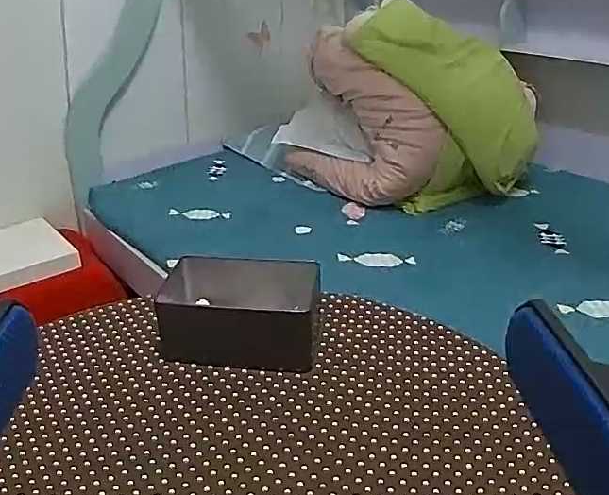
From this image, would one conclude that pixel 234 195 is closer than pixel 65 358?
No

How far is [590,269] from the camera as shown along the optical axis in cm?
120.2

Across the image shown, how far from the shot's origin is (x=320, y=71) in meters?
1.65

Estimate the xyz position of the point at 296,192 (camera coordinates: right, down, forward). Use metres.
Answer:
(-0.024, -0.159, 1.678)

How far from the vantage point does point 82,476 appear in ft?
1.34

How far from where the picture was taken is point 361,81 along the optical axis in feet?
5.02

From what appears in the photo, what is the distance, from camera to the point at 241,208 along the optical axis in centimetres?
159.3

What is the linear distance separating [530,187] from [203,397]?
1406 mm

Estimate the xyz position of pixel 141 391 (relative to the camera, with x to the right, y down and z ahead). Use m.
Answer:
(-0.145, 0.135, 0.508)

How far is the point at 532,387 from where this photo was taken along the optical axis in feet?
0.37

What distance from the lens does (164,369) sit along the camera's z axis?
54.0 cm

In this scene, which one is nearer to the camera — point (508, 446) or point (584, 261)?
point (508, 446)

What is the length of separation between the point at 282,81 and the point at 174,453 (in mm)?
1800

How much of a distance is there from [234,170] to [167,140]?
0.25 meters

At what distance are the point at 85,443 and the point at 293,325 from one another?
20.6 centimetres

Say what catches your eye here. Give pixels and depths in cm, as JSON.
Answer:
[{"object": "dark metal jewelry box", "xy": [239, 311], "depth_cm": 51.1}, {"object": "teal mattress", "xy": [603, 263], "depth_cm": 121.6}]

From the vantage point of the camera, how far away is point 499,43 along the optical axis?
1647mm

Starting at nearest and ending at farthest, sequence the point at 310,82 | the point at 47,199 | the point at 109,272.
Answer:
the point at 109,272 < the point at 47,199 < the point at 310,82
